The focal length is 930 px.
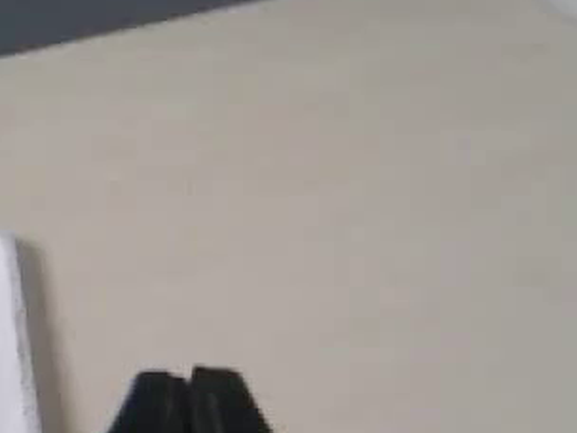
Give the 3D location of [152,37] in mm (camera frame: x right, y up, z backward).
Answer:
(-97, 128, -659)

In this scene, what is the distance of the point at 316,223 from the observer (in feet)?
1.51

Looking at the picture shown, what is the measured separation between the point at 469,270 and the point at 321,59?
0.23m

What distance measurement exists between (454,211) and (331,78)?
0.16 metres

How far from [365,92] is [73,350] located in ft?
0.83

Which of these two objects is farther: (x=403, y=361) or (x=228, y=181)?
(x=228, y=181)

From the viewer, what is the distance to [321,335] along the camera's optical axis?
1.305ft

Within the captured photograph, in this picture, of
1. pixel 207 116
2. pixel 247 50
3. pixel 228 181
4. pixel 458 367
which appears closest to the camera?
pixel 458 367

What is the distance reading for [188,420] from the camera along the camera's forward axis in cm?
10.0

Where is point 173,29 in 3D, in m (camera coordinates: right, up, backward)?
(-0.083, 0.135, -0.667)

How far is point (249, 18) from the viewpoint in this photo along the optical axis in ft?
2.20

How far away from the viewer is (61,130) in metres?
0.56

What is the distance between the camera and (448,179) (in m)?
0.48

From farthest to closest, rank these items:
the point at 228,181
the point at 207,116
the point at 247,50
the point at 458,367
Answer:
the point at 247,50 > the point at 207,116 > the point at 228,181 > the point at 458,367

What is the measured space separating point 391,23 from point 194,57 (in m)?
0.14

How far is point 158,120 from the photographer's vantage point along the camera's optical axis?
0.56 metres

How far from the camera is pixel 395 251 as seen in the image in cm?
43.8

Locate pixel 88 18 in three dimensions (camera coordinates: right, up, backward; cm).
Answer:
(-18.8, 18.7, -86.2)

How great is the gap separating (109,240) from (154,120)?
119 mm

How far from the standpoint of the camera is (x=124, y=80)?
1.993 ft

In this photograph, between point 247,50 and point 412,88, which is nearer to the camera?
point 412,88

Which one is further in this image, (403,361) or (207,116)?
(207,116)

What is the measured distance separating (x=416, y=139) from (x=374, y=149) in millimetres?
23
